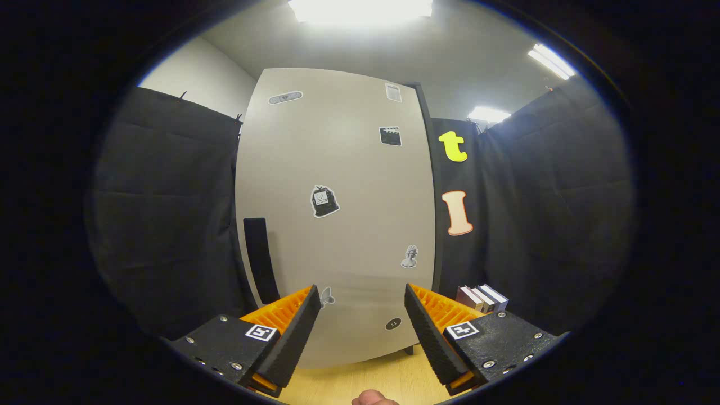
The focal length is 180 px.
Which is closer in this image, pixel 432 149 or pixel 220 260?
pixel 432 149

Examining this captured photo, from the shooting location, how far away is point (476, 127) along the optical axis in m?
1.07

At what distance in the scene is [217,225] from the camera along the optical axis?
813 mm

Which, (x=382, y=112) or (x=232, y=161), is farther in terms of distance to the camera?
(x=232, y=161)

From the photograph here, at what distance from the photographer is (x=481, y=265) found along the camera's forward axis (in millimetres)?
930

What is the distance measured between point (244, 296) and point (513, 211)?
5.547 feet

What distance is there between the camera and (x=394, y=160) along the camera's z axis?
0.32 meters

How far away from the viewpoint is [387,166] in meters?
0.32

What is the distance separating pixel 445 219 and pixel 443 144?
0.56 metres

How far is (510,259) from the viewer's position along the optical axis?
772 millimetres

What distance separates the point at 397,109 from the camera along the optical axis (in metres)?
0.33

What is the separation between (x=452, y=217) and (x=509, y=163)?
0.53m

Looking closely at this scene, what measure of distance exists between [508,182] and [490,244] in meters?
0.44

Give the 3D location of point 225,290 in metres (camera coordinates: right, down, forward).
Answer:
(-0.815, 0.540, 0.742)

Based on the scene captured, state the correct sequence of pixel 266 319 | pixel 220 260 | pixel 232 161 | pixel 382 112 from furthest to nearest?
pixel 232 161, pixel 220 260, pixel 382 112, pixel 266 319

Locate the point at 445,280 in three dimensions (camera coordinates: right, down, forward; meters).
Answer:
(0.470, 0.478, 0.935)

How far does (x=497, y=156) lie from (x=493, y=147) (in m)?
0.08

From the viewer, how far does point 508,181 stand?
0.83m

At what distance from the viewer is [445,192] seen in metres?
1.02

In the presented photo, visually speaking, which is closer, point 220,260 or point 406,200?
point 406,200

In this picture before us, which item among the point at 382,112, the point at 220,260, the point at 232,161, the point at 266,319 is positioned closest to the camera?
the point at 266,319

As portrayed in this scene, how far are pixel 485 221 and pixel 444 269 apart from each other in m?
0.42

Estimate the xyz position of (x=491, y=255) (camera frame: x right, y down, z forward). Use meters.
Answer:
(0.765, 0.316, 0.903)
